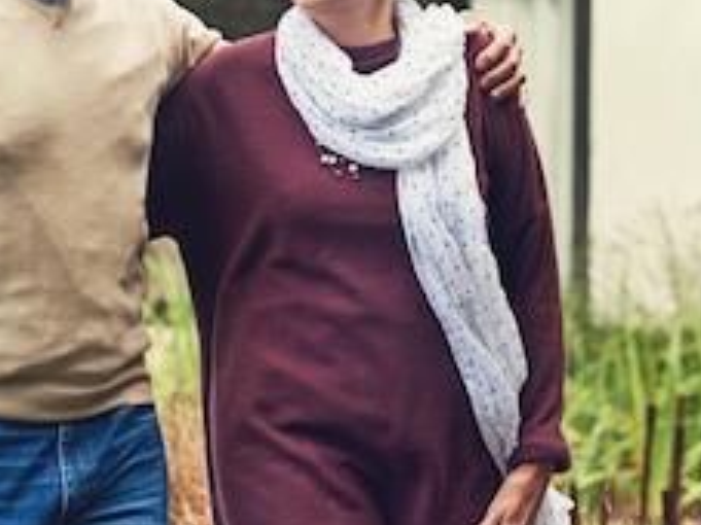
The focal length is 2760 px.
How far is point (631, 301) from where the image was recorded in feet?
36.1

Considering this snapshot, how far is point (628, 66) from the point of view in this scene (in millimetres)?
12895

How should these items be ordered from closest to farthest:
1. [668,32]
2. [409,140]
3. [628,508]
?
[409,140], [628,508], [668,32]

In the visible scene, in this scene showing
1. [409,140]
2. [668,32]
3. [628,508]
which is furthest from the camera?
[668,32]

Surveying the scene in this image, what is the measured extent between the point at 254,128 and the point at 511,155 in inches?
14.3

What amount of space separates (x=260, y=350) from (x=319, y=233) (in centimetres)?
18

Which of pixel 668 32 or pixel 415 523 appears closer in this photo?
pixel 415 523

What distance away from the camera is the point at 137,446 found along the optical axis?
383 cm

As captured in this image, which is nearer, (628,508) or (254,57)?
(254,57)

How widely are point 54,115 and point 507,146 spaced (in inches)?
25.6

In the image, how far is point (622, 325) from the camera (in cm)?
1004

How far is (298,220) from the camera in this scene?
3.74 meters

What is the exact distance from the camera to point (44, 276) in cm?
366

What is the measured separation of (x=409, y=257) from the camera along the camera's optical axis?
374 cm

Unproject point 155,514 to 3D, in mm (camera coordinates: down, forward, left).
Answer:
(353, 3861, 272)

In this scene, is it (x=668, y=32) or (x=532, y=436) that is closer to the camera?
(x=532, y=436)

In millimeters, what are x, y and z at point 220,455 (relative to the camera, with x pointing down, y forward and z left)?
(267, 3819, 179)

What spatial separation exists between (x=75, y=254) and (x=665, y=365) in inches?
249

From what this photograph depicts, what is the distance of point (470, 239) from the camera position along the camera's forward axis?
372 cm

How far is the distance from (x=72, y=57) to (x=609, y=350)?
244 inches

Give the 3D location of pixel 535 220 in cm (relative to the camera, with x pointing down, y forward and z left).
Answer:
(-6, 389, -26)

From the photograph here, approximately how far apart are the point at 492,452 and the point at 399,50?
1.87 feet

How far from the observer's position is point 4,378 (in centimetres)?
366
